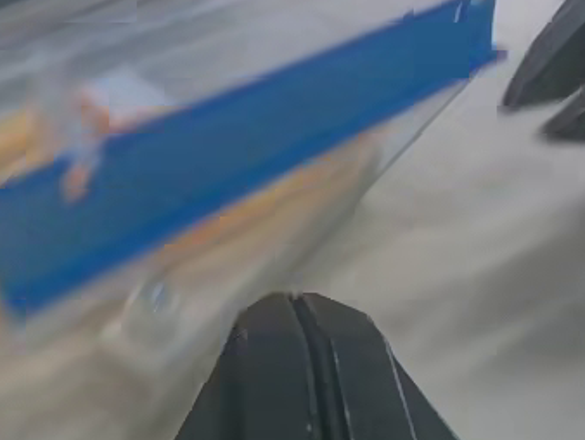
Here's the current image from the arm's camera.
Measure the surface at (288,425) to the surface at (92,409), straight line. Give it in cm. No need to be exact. 12
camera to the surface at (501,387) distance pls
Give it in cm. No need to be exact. 19
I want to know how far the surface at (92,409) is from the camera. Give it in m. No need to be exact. 0.17
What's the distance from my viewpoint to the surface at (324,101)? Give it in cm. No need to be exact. 16
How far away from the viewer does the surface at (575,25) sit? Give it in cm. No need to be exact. 19
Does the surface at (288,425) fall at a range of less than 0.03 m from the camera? No.
